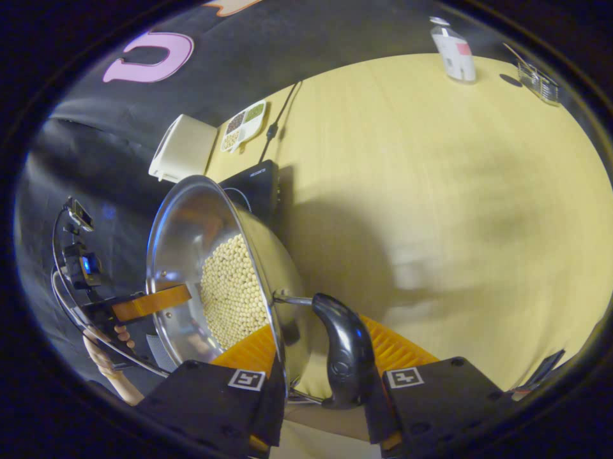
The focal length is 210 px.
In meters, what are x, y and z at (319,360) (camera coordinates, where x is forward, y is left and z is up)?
(0.250, -0.016, -0.224)

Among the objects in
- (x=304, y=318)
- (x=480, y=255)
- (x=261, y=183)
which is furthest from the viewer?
(x=261, y=183)

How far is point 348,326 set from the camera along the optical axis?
0.084m

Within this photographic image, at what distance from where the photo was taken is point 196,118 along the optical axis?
0.510 metres

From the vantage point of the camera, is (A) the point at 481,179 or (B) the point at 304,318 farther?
(A) the point at 481,179

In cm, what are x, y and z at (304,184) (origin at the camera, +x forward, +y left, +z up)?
(33.2, 0.3, 8.5)

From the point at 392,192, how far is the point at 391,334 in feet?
0.673

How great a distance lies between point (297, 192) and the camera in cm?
33.8

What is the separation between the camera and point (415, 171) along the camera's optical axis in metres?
0.234

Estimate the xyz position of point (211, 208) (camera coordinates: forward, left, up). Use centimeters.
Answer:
(20.4, 10.3, 2.6)

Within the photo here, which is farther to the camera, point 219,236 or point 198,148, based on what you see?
point 198,148

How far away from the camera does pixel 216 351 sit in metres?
0.226

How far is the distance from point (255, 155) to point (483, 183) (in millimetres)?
436

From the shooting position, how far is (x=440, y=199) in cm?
20.9

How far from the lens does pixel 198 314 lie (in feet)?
0.840

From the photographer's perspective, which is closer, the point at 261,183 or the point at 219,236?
the point at 219,236

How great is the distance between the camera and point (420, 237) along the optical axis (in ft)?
0.710

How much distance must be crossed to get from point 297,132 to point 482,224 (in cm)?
36.8

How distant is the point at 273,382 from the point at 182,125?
68.5 centimetres

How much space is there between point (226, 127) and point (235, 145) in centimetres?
18.0

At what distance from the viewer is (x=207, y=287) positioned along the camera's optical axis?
0.251 meters

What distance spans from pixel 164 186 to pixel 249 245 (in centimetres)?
74.1

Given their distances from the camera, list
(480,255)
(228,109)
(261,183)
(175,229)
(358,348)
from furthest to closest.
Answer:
(228,109) > (261,183) > (175,229) > (480,255) > (358,348)
